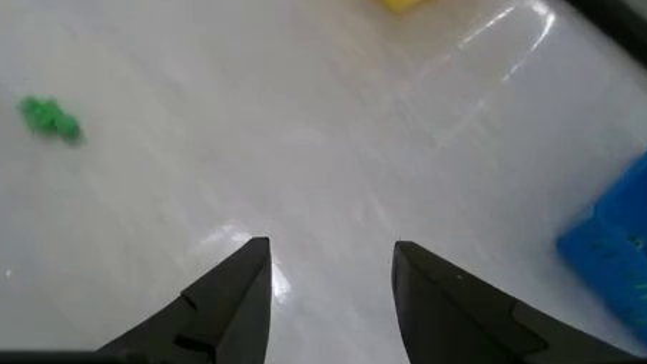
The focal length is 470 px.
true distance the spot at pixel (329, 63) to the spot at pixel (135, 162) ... 150 mm
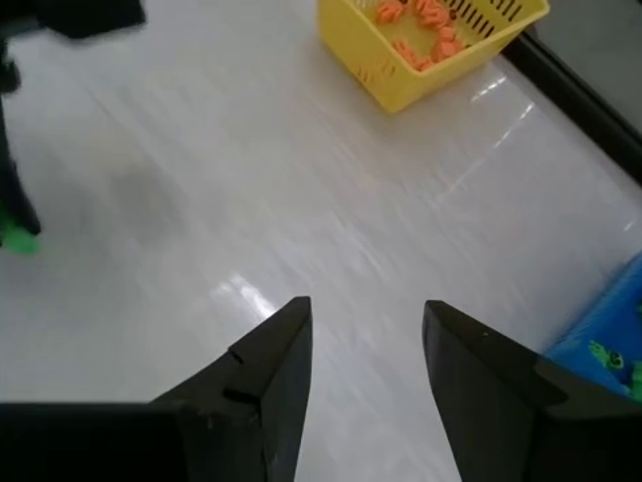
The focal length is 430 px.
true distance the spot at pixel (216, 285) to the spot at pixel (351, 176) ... 119 mm
